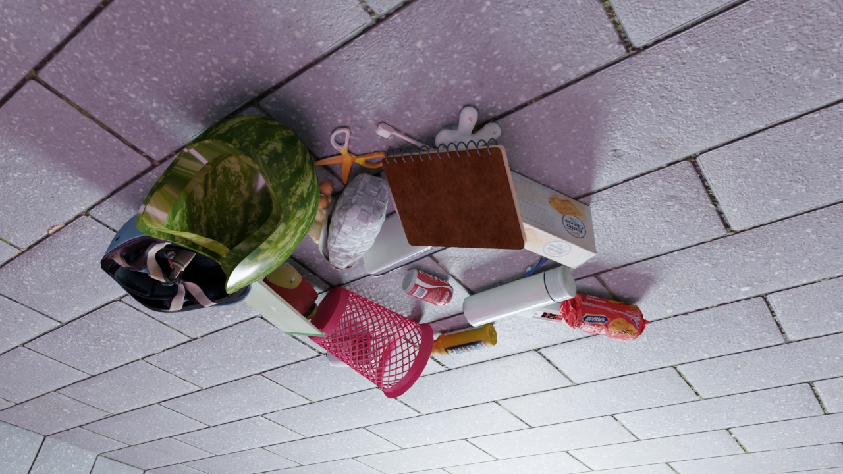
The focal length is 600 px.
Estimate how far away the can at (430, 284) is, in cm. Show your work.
Opposite edges: (403, 277), (451, 297)
True size parallel to the image plane ≈ 10.5 cm
Size in the image = √((451 − 403)² + (297 − 277)²) = 52 px
Distance = focal length × true size / size in the image = 600 × 10.5 / 52 = 121.2 cm
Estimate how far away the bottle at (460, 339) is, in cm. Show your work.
Opposite edges: (432, 347), (496, 333)
True size parallel to the image plane ≈ 15.2 cm
Size in the image = √((496 − 432)² + (347 − 333)²) = 66 px
Distance = focal length × true size / size in the image = 600 × 15.2 / 66 = 138.2 cm
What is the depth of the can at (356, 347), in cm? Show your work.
Opposite edges: (328, 362), (373, 341)
True size parallel to the image plane ≈ 12.0 cm
Size in the image = √((373 − 328)² + (362 − 341)²) = 50 px
Distance = focal length × true size / size in the image = 600 × 12.0 / 50 = 144.0 cm
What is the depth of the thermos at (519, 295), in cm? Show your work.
Opposite edges: (464, 315), (574, 279)
True size parallel to the image plane ≈ 23.3 cm
Size in the image = √((574 − 464)² + (315 − 279)²) = 116 px
Distance = focal length × true size / size in the image = 600 × 23.3 / 116 = 120.5 cm
